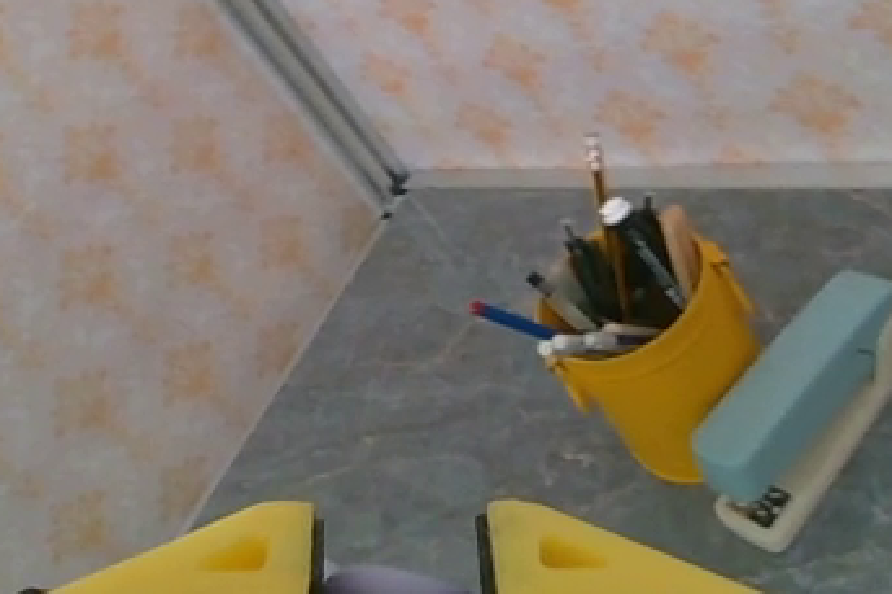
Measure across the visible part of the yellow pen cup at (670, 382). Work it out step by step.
True size ~ 8.9 cm
Edges: (616, 429), (747, 319)
Size in pixels = sqrt((747 - 616)**2 + (429 - 319)**2) = 171 px
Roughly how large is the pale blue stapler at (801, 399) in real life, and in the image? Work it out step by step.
True size ~ 14.6 cm
Edges: (721, 520), (882, 281)
Size in pixels = sqrt((882 - 721)**2 + (520 - 281)**2) = 288 px
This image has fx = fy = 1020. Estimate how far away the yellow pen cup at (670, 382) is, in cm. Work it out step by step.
Distance = focal length * true size / size in pixels = 1020 * 8.9 / 171 = 53.1 cm
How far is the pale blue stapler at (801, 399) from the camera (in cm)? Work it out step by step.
Distance = focal length * true size / size in pixels = 1020 * 14.6 / 288 = 51.7 cm
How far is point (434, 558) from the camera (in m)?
0.61
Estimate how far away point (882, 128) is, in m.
0.64
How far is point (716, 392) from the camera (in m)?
0.51
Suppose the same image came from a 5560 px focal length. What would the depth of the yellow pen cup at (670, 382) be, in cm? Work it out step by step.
Distance = focal length * true size / size in pixels = 5560 * 8.9 / 171 = 289.4 cm
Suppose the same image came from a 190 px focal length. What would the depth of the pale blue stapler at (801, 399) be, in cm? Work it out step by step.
Distance = focal length * true size / size in pixels = 190 * 14.6 / 288 = 9.6 cm
